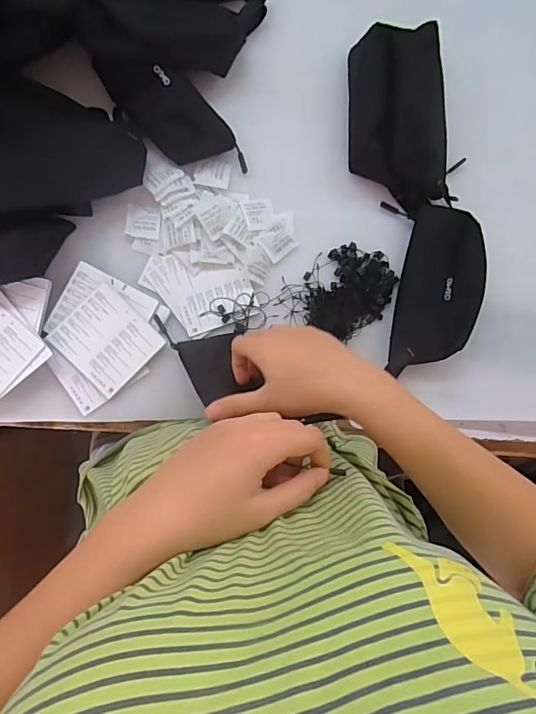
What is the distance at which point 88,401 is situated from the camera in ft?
1.736

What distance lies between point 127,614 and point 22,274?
39.2cm

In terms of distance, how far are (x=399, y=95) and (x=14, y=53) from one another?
0.404 metres

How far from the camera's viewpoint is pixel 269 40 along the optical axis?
1.833ft

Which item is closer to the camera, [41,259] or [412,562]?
[412,562]

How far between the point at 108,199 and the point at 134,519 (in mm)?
400

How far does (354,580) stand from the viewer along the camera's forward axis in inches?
8.48

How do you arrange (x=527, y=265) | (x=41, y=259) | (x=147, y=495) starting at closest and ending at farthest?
(x=147, y=495) < (x=41, y=259) < (x=527, y=265)

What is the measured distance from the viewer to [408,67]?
20.31 inches

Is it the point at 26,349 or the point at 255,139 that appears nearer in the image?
the point at 26,349

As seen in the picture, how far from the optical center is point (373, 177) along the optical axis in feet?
1.804

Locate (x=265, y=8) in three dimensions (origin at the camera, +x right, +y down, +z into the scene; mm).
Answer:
(-3, -416, 552)

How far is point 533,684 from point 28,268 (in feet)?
1.666

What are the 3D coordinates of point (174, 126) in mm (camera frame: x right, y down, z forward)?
(-107, -264, 531)

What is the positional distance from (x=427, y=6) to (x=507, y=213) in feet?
0.948

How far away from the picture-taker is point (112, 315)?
52.9cm

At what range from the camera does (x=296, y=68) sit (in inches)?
22.30

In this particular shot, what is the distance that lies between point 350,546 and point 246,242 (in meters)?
0.381

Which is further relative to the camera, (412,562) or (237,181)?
(237,181)

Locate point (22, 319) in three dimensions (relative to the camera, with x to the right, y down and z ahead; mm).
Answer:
(-267, -40, 503)

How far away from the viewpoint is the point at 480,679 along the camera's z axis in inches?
6.77

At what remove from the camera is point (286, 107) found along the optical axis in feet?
1.853

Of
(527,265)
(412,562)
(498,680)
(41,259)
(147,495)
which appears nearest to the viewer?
(498,680)
